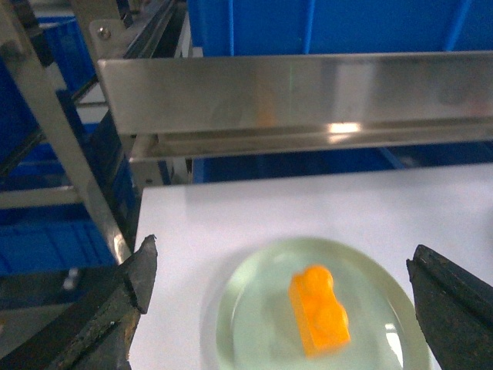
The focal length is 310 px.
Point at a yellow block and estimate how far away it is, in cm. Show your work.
Location: (320, 311)
Edge pixels: (307, 268), (330, 350)
Size in pixels = sqrt((330 - 307)^2 + (350 - 268)^2) = 85 px
Real size: about 6.5 cm
Depth = focal length * real size / size in pixels = 310 * 6.5 / 85 = 23.7 cm
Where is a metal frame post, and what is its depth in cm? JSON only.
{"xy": [62, 154], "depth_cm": 43.9}
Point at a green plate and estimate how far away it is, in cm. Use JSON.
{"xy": [254, 309], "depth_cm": 29.0}
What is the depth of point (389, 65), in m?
0.29
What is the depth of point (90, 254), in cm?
82.7
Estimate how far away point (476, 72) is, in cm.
30.9
